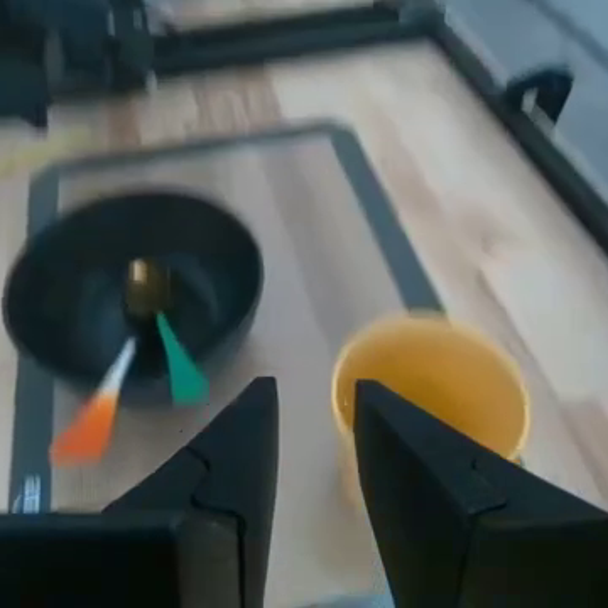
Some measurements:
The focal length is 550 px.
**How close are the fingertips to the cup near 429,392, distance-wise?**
18.6 cm

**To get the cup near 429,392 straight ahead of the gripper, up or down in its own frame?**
down

